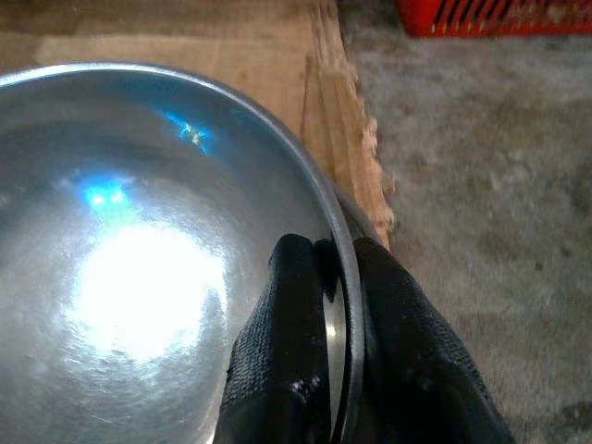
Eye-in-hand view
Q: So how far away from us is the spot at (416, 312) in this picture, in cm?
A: The camera is separated from the spot at (416, 312) by 6.6 cm.
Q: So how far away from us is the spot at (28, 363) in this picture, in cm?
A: The camera is separated from the spot at (28, 363) by 11.4 cm.
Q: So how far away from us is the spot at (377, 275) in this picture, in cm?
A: The camera is separated from the spot at (377, 275) by 7.6 cm.
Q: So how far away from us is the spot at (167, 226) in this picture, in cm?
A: The camera is separated from the spot at (167, 226) by 13.2 cm.
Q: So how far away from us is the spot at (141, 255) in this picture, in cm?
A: The camera is separated from the spot at (141, 255) by 12.8 cm.
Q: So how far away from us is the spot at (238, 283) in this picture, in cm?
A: The camera is separated from the spot at (238, 283) by 12.3 cm.
